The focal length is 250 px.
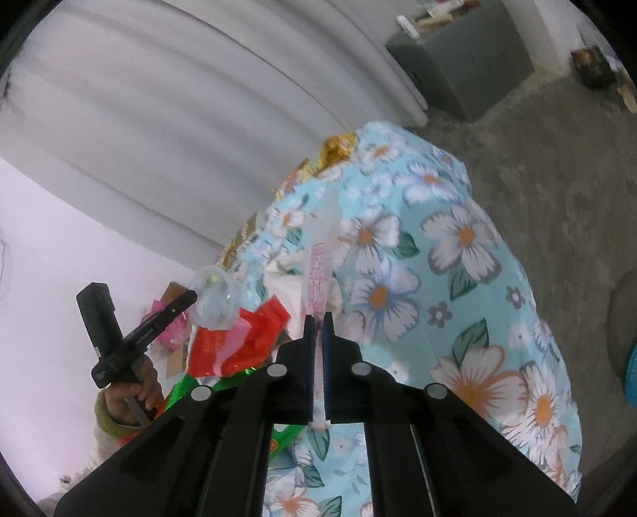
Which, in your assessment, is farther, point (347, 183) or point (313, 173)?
point (313, 173)

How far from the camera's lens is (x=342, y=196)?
0.271 metres

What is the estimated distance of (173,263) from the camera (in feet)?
3.572

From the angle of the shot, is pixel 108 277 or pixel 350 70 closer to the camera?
pixel 350 70

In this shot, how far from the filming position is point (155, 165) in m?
0.892

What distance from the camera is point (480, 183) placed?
2.123 ft

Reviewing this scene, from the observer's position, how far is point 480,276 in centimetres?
13.0

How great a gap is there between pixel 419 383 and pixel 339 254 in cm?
14.2

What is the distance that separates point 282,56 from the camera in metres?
0.677

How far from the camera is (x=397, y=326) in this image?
0.519ft

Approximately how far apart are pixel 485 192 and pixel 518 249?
0.760 ft

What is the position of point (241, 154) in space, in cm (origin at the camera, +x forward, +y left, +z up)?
(95.4, 32.1, 46.3)

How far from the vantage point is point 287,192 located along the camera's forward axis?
360 mm

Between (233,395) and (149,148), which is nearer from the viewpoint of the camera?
(233,395)

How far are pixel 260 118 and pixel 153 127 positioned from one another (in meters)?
0.479

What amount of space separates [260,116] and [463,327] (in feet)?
3.278

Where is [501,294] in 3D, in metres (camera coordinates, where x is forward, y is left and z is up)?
(0.117, -0.112, -0.020)

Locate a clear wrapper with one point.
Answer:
[321, 275]
